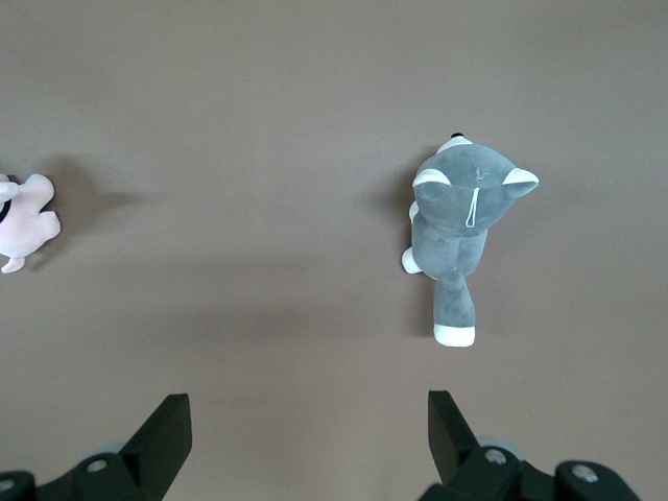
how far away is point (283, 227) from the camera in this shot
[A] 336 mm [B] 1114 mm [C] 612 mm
C
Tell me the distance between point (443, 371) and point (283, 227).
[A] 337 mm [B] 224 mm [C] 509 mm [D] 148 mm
A
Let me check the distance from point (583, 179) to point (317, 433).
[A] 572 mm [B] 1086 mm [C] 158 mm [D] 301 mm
A
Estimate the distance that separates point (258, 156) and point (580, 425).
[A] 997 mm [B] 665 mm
B
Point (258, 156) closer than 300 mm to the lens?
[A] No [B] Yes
A
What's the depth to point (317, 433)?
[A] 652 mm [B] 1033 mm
A
